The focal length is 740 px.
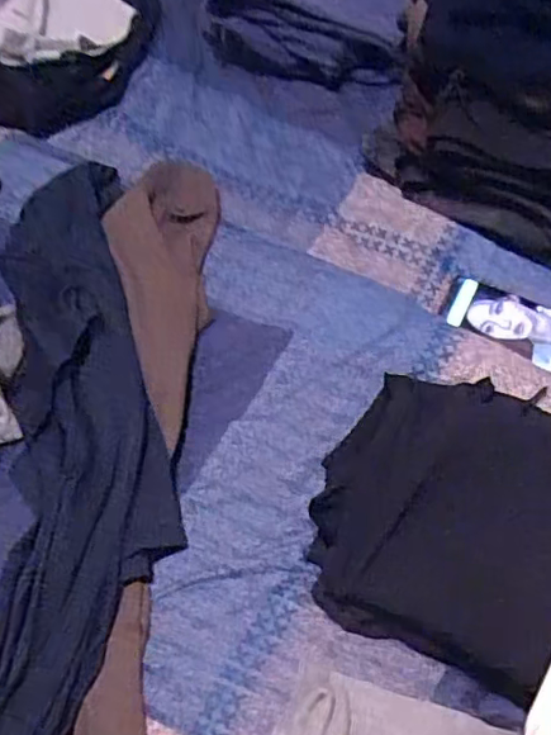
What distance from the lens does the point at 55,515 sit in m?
0.614

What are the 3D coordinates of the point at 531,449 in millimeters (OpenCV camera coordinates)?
(205, 65, 575)

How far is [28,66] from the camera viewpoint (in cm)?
96.1

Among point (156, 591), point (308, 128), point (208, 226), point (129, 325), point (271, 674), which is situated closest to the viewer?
point (271, 674)

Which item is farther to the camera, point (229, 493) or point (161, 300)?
point (161, 300)

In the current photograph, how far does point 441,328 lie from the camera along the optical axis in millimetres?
699

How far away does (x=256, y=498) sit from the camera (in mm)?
651

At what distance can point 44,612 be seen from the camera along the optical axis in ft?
1.888

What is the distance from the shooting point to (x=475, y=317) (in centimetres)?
75.7

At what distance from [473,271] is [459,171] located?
0.103 metres

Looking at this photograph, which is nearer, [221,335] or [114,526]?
[114,526]

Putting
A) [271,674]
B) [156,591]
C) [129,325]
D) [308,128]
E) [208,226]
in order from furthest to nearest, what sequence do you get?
[308,128] > [208,226] > [129,325] > [156,591] > [271,674]

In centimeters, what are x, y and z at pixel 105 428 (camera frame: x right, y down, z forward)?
(-15.0, 5.6, 66.5)

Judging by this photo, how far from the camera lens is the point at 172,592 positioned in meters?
0.604

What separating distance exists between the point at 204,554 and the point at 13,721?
0.189 m

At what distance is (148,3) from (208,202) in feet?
1.139

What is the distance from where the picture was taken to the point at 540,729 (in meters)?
0.449

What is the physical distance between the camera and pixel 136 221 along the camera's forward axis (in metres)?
0.773

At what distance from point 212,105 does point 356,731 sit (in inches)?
28.93

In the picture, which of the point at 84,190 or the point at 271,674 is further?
the point at 84,190

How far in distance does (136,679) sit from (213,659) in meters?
0.064

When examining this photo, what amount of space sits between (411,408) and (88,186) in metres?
0.451

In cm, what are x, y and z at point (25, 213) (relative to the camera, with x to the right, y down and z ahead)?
(-25.8, -15.8, 80.3)
